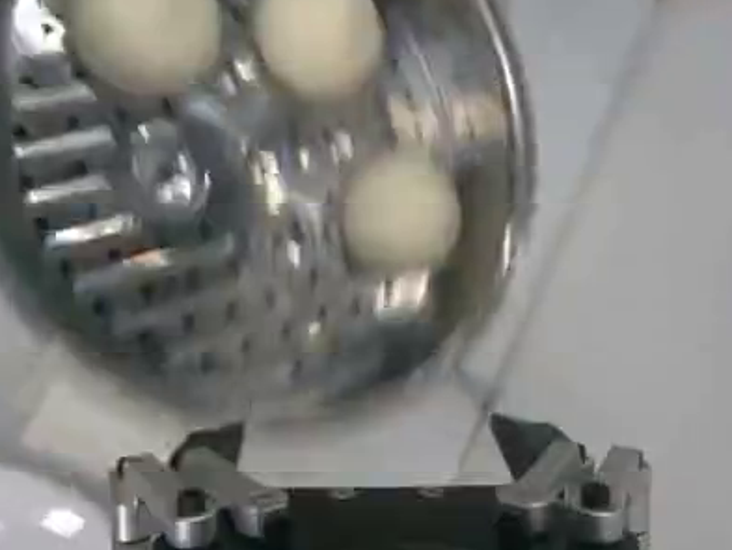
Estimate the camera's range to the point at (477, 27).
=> Around 35.2 centimetres.
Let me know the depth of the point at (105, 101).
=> Depth: 31.1 centimetres.
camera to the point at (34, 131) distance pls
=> The depth is 29.3 centimetres.
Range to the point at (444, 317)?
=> About 34.8 centimetres from the camera.
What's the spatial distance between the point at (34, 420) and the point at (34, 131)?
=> That's roughly 14.3 centimetres.
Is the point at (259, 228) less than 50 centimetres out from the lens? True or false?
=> true
